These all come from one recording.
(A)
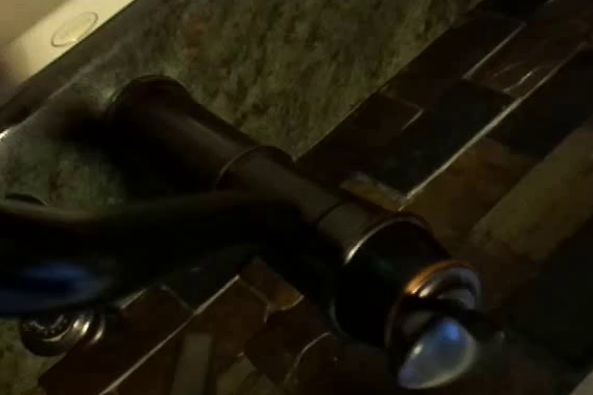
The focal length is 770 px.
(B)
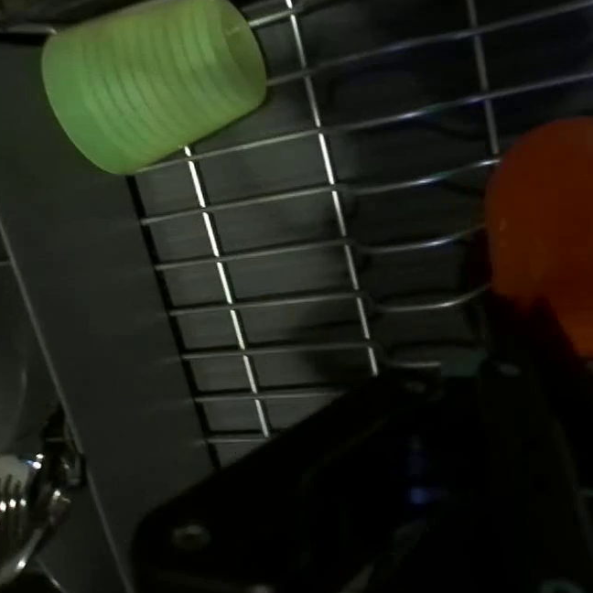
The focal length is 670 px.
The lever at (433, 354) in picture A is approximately 0.031 m in width.
